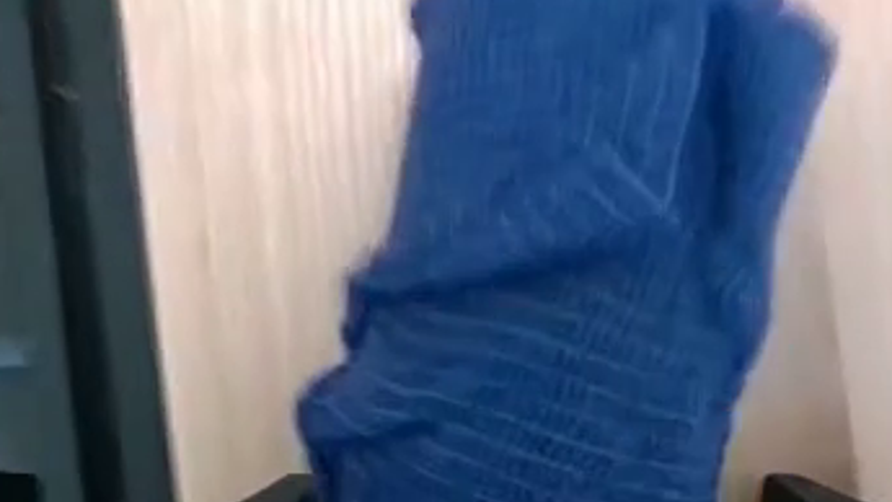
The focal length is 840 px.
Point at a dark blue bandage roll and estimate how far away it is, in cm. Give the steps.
Position in the image: (557, 384)
Edge pixels: (345, 346), (729, 429)
Size in pixels = sqrt((729 - 345)**2 + (429 - 346)**2) = 393 px
Physical size ~ 4.0 cm
Depth = focal length * physical size / size in pixels = 840 * 4.0 / 393 = 8.5 cm
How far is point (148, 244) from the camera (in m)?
0.11
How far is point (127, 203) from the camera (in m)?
0.11
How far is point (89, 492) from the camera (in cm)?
10.9
